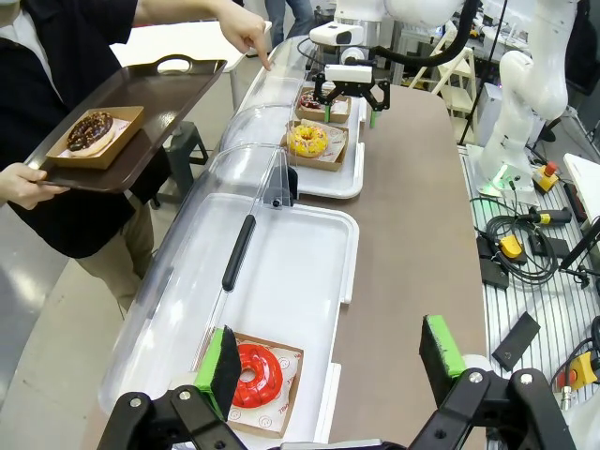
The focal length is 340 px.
So how far away from us is the red donut at 259,377 in this picture (cm)? Leave out the unit. 42.6
Which lies at a shorter distance from the camera: the spot at pixel 503,423 or the spot at pixel 276,367? spot at pixel 503,423
Is the spot at pixel 502,307 nearer the camera than the spot at pixel 522,243 is? (yes/no) Yes.
What's the depth to the spot at pixel 347,71 (cm)? Leave out the unit. 49.1
Distance from the spot at pixel 276,367 to the red donut at 259,377 (cm)? Leave out the unit. 2.7
Work out how far the spot at pixel 522,243 is from the spot at pixel 347,71. Use cm. Leave out the unit. 67.5
